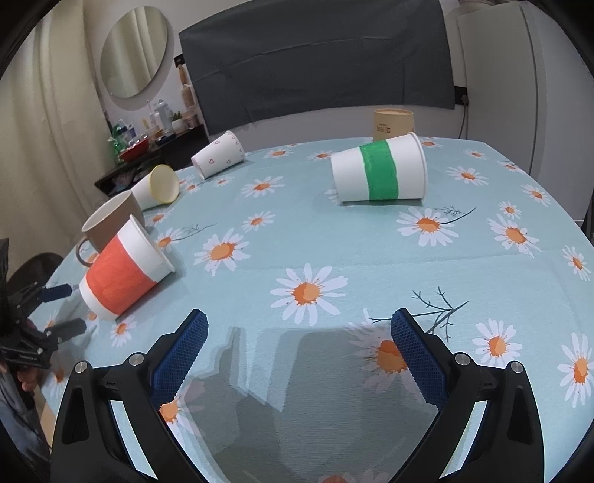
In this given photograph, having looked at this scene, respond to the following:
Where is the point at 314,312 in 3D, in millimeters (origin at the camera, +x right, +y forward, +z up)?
(12, 149, -44)

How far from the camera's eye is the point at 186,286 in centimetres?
19.1

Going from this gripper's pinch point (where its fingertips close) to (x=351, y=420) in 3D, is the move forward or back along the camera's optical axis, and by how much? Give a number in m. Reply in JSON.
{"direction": "back", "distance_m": 0.039}

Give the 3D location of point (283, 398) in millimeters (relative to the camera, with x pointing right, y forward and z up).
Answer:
(-7, 107, -85)

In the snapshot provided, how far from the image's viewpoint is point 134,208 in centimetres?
25.7

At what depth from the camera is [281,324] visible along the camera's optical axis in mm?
147

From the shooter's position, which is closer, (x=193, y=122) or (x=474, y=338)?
(x=474, y=338)

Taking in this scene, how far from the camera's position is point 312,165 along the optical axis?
0.347 metres

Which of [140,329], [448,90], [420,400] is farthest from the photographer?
[448,90]

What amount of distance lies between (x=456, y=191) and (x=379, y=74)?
783mm

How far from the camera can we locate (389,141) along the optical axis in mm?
193

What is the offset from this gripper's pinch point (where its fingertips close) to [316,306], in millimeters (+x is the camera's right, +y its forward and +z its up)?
(13, 23, -4)

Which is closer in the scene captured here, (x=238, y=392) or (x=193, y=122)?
(x=238, y=392)

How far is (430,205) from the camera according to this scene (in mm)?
213

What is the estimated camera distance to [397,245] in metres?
0.179

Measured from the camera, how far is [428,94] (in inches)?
26.65

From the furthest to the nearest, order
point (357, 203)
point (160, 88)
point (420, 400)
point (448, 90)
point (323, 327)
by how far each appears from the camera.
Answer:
point (160, 88) > point (448, 90) > point (357, 203) > point (323, 327) > point (420, 400)

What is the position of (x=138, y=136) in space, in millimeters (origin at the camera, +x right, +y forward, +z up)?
(-866, 924, 606)

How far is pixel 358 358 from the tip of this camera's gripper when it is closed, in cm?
4.6

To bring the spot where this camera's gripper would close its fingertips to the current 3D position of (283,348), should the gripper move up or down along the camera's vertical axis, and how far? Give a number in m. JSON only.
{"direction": "down", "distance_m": 0.027}

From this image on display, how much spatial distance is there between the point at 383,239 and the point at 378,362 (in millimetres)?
109

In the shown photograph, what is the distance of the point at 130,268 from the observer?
159 millimetres

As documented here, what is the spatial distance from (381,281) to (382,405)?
8.8 centimetres

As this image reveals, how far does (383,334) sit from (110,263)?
223 millimetres

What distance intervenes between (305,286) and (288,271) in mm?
22

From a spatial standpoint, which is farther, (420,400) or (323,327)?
(323,327)

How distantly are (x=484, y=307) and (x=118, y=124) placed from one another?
63.66 inches
